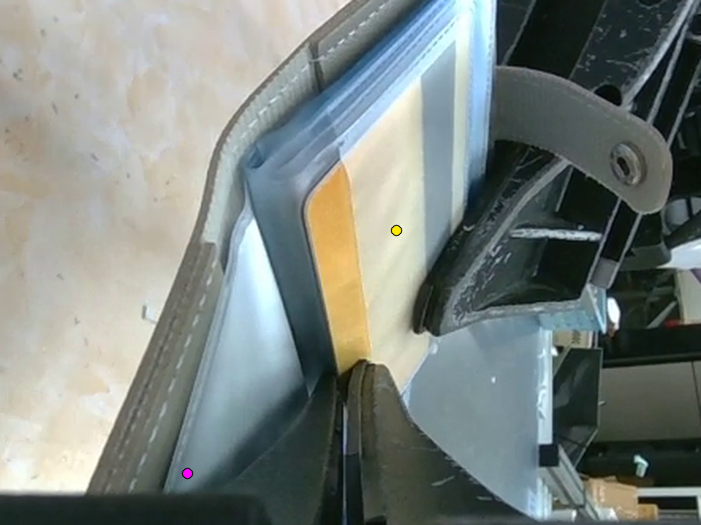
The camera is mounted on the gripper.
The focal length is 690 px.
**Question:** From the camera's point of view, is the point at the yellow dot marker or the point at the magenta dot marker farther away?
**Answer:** I'd go with the point at the yellow dot marker.

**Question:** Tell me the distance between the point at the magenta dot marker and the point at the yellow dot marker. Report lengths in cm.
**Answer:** Roughly 6.1 centimetres in a straight line.

